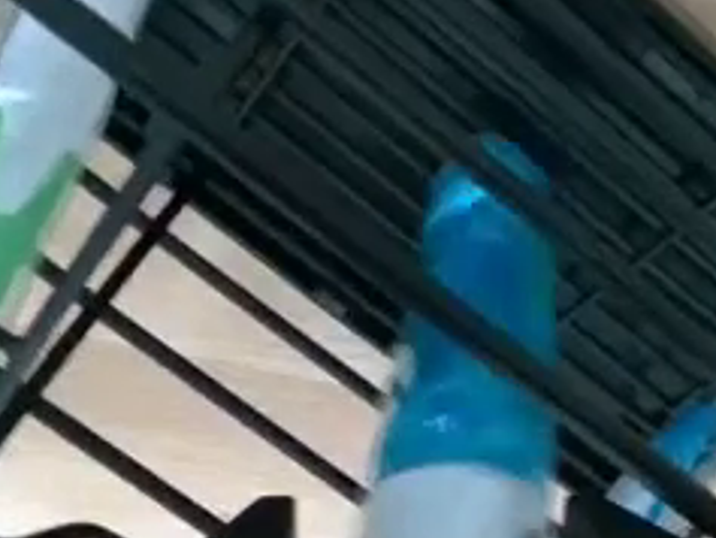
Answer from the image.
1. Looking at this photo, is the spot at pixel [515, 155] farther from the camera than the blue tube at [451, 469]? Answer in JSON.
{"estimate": true}
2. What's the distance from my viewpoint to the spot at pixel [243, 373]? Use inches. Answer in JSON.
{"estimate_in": 8.9}
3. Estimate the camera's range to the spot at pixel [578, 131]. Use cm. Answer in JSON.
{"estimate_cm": 15.9}
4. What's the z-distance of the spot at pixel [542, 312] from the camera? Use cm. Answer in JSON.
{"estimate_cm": 13.8}
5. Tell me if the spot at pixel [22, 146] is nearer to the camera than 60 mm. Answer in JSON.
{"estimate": false}
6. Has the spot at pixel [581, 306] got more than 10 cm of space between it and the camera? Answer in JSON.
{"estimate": true}
